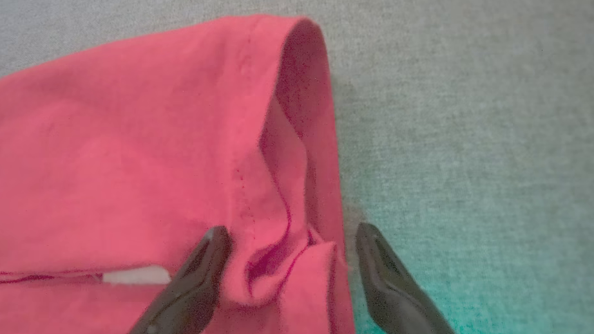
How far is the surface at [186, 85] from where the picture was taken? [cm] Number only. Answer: 11.4
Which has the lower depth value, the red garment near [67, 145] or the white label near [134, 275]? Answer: white label
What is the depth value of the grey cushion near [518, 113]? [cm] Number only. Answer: 11.2
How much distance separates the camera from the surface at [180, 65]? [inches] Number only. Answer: 4.5
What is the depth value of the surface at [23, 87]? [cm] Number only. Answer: 13.4
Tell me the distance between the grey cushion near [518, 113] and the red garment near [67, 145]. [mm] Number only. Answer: 167
